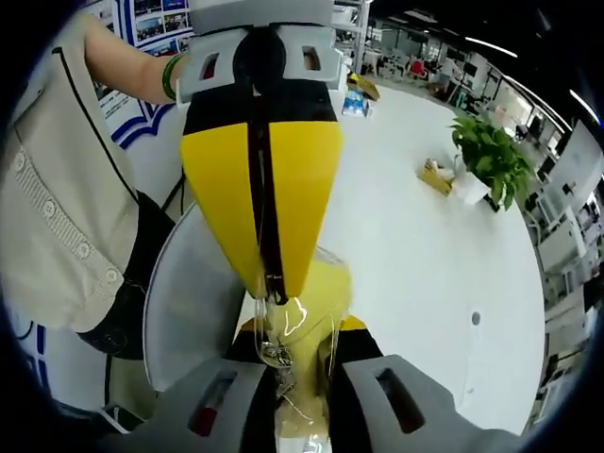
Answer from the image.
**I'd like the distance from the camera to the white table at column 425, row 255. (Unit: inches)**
Close to 18.0 inches.

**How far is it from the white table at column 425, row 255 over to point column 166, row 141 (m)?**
They're about 1.807 meters apart.

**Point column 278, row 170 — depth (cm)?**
Roughly 6.0 centimeters.

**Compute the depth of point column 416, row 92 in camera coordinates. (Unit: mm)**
I'd say 3729 millimeters.

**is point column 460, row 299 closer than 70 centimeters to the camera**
yep

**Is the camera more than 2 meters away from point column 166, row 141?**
nope

